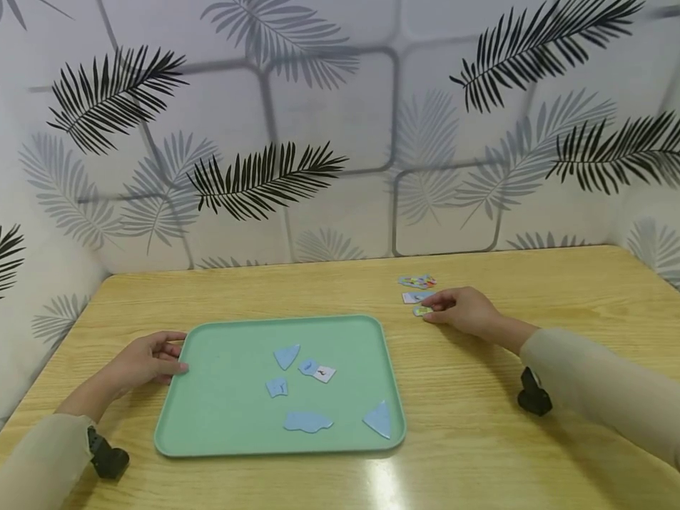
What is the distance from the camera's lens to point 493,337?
0.502 meters

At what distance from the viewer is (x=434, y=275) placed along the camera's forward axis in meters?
0.686

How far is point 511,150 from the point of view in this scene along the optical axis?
630 mm

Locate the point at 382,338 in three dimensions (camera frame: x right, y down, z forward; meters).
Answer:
(0.061, 0.137, 0.555)

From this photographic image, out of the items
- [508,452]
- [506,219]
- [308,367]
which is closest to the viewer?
[508,452]

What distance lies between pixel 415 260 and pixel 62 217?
643 millimetres

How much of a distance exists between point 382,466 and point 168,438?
0.847ft

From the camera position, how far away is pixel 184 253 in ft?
2.291

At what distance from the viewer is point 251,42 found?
49.4cm

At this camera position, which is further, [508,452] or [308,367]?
[308,367]

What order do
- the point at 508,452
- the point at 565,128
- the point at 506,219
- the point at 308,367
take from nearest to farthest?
the point at 508,452 < the point at 308,367 < the point at 565,128 < the point at 506,219

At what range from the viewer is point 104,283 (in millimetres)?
695

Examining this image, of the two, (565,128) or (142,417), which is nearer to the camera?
(142,417)

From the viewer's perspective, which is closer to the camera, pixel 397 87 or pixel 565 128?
pixel 397 87

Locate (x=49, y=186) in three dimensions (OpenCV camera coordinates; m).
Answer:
(-0.478, -0.125, 0.556)

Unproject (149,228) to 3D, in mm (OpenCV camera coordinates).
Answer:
(-355, -55, 650)

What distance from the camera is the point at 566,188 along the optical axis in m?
0.679

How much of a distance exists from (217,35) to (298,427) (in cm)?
57.5

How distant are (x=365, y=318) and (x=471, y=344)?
15.5 cm

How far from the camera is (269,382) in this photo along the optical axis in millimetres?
499

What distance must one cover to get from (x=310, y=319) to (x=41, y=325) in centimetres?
43.7

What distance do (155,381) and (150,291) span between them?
237 mm

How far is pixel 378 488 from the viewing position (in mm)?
400
